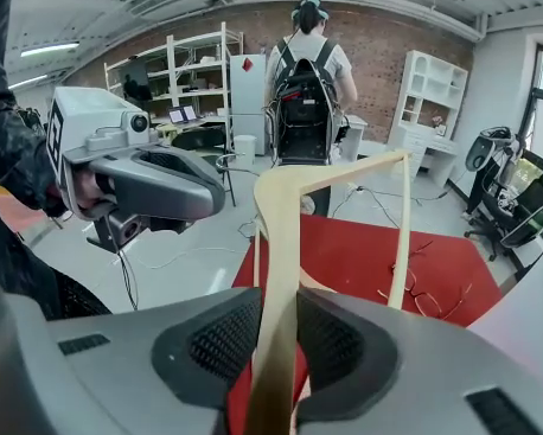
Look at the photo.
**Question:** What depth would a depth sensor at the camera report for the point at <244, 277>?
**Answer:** roughly 33 cm

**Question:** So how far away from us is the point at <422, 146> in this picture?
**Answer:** roughly 209 cm

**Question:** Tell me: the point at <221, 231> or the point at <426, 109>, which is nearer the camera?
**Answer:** the point at <221, 231>

